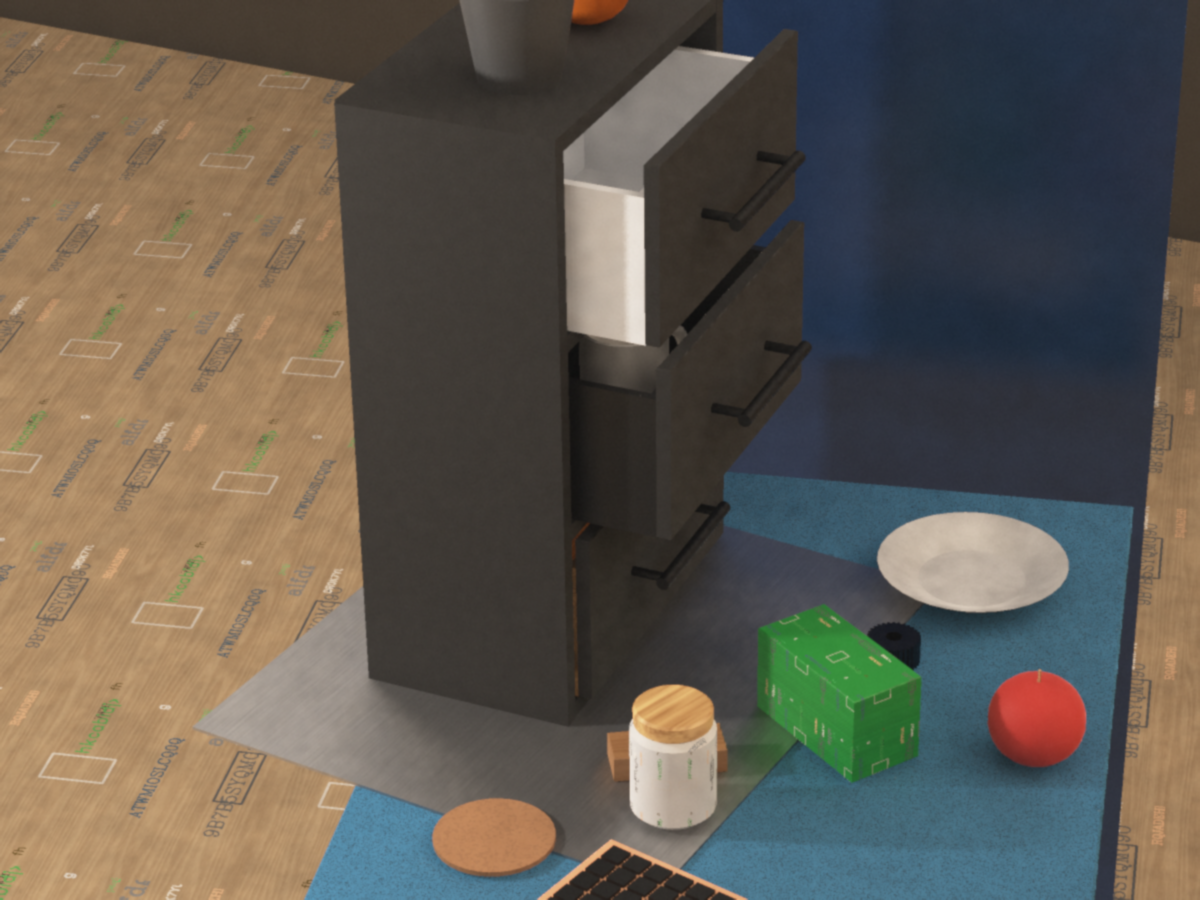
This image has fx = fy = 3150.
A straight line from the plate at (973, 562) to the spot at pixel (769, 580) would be 0.18 m long.
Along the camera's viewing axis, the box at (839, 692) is 2.39 m out.
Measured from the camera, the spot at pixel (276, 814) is 3.99 m away.
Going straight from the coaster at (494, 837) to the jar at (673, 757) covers 0.15 m.
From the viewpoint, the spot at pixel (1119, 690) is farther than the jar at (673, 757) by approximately 0.72 m.
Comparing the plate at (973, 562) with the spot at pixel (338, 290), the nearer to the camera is the plate at (973, 562).
